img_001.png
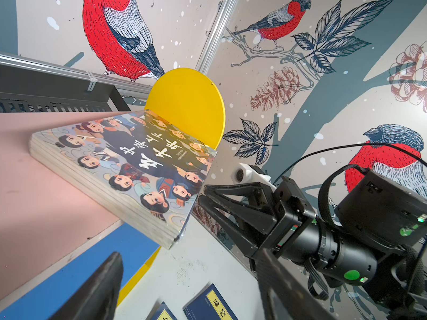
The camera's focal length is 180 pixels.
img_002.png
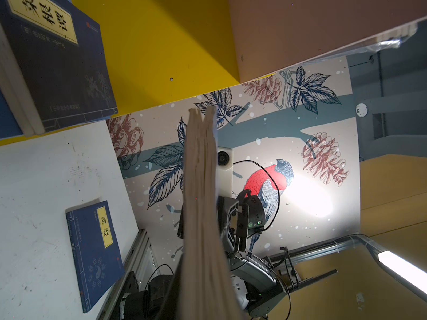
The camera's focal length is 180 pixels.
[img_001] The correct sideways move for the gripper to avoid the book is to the right.
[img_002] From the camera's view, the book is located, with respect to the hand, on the left.
